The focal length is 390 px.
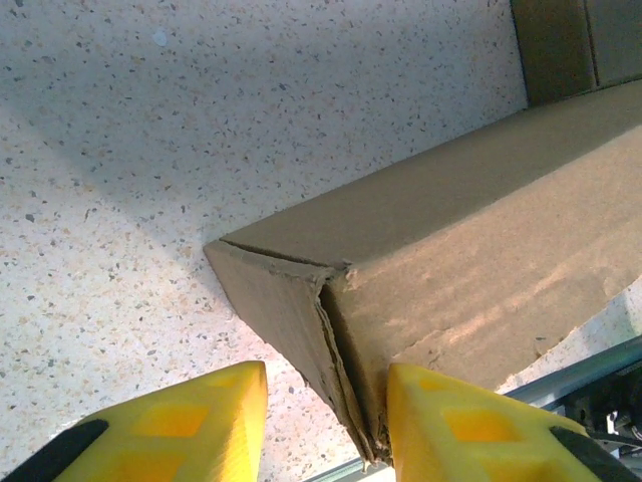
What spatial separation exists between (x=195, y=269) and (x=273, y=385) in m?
0.088

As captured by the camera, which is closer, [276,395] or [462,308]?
[462,308]

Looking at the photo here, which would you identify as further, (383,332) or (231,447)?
(383,332)

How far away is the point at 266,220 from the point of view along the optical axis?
9.00 inches

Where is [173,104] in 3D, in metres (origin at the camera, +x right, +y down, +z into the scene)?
(-0.083, -0.076, 0.218)

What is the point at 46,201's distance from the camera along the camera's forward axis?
0.195m

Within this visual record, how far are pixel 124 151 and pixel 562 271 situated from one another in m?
0.212

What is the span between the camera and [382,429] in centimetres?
10.0

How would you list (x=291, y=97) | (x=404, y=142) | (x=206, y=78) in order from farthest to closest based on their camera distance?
1. (x=404, y=142)
2. (x=291, y=97)
3. (x=206, y=78)

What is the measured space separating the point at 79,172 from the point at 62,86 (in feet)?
0.142

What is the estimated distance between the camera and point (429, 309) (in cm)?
10.4

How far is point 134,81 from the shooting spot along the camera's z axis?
20.9cm

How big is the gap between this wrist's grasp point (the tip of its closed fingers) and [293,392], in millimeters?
172

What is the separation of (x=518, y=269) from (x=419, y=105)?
0.638 feet

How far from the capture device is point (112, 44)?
0.672ft

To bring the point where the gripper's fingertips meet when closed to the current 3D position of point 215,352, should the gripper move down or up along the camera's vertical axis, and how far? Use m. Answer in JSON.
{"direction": "down", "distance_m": 0.032}

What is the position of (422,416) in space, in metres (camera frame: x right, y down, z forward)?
(0.017, 0.030, 0.065)

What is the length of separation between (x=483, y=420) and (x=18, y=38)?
0.250 meters

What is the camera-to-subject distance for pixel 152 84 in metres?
0.213

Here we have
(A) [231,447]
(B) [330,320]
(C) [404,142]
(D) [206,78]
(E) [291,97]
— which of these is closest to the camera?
(A) [231,447]

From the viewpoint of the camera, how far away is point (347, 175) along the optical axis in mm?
263

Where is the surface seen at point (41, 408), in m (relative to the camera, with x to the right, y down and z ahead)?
(-0.142, 0.085, 0.197)

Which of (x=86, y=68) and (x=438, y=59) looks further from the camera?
(x=438, y=59)

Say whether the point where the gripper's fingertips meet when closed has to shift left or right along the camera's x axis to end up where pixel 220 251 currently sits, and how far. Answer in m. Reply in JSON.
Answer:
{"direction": "left", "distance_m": 0.050}

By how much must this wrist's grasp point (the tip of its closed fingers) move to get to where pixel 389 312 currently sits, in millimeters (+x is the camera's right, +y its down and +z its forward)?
(16, -16, 4)

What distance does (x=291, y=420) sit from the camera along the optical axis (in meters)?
0.252

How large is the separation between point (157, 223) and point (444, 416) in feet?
0.626
